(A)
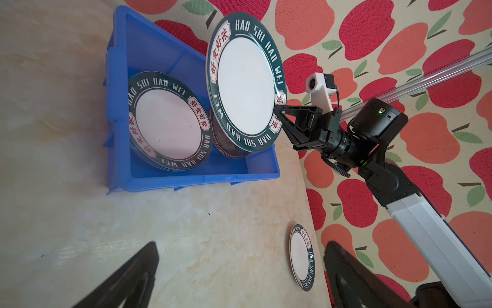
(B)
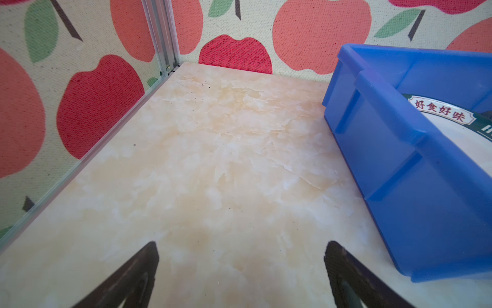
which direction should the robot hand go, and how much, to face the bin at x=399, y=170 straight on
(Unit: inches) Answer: right by 5.1, up by 0.4
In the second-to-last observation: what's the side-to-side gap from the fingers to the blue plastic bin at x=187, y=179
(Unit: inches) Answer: left by 2.9
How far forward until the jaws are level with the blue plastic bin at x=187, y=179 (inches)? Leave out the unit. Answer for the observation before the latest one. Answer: 5.3
